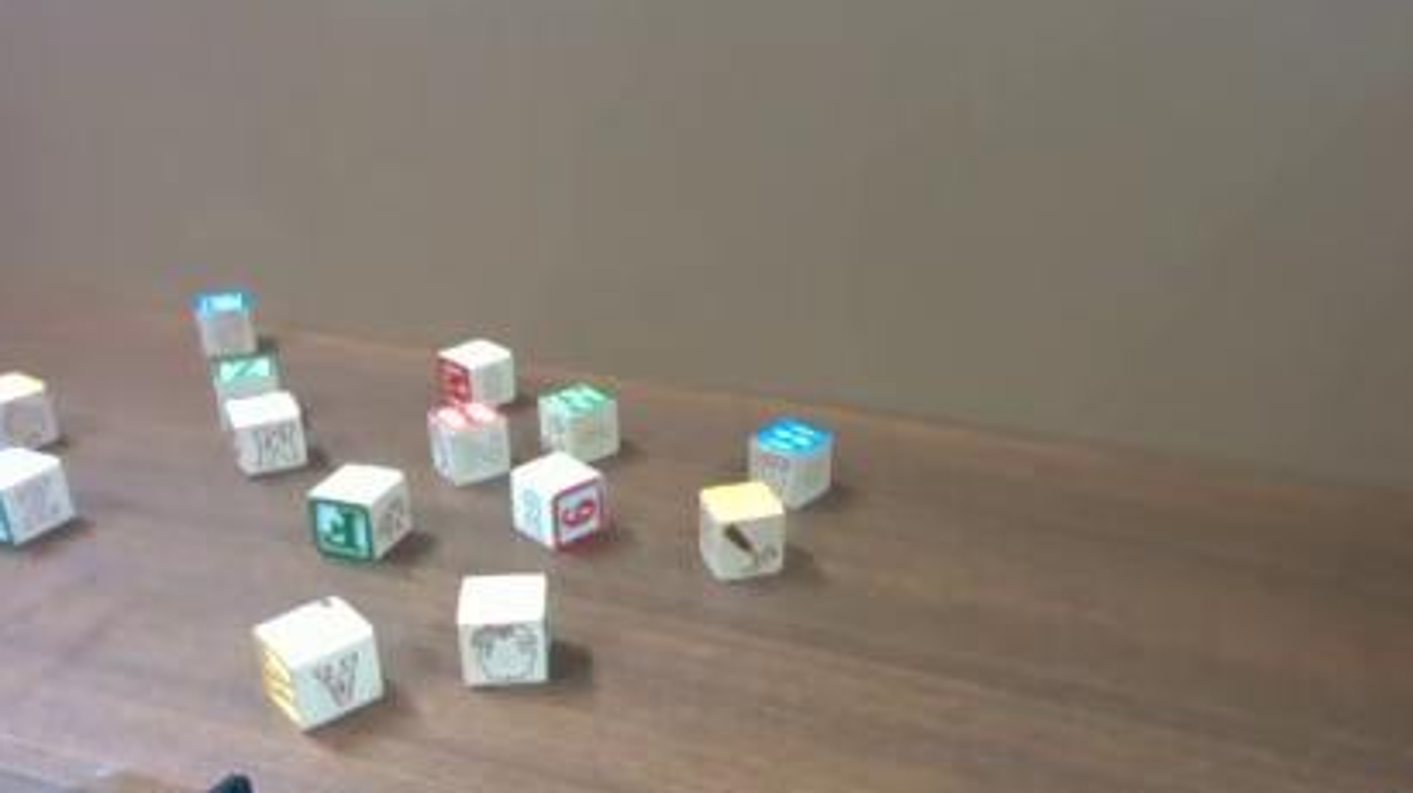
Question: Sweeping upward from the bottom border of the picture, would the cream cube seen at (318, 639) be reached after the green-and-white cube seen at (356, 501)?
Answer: no

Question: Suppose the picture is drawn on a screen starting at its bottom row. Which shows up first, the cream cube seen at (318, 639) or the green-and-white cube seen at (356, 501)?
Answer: the cream cube

